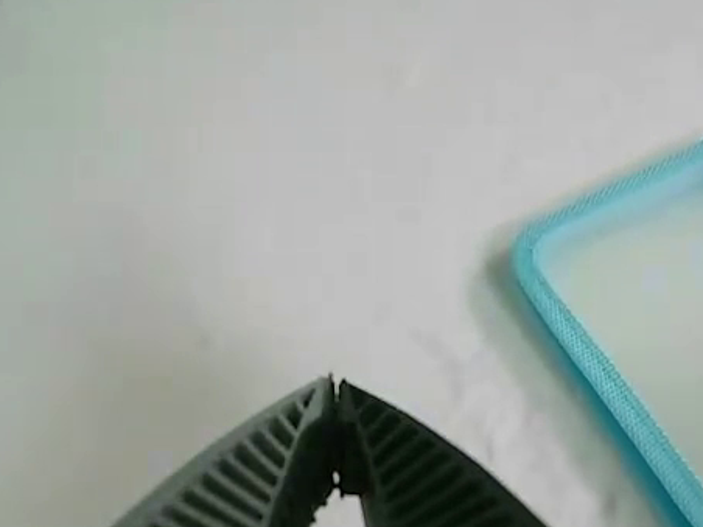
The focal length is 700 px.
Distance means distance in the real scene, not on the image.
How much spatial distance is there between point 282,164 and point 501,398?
154mm

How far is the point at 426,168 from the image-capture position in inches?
12.83

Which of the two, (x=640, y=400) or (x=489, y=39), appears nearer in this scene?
(x=640, y=400)

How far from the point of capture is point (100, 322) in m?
0.294

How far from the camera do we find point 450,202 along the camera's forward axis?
31.3 centimetres

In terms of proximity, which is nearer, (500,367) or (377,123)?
(500,367)

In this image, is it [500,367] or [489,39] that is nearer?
[500,367]

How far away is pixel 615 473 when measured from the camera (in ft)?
0.777

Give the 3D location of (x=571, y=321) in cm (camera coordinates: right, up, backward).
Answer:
(8.0, -2.1, -25.3)

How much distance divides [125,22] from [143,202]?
0.149 m

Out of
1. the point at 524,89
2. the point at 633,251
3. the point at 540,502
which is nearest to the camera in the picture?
the point at 540,502

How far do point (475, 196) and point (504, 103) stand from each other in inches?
2.47

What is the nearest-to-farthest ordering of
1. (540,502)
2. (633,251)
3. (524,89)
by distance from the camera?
(540,502) → (633,251) → (524,89)

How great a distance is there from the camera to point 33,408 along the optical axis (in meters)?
0.274

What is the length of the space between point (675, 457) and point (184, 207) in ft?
0.742

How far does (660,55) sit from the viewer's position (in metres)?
0.353

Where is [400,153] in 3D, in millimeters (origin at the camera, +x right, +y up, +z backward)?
(23, 53, -334)

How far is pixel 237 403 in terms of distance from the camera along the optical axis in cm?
26.6

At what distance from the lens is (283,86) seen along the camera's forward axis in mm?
371

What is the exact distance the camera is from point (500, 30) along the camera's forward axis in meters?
0.378

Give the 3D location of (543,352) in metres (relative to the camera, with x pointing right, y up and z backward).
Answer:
(0.073, -0.034, -0.265)

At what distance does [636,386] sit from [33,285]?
25.0 cm

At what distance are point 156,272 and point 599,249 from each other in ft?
0.618
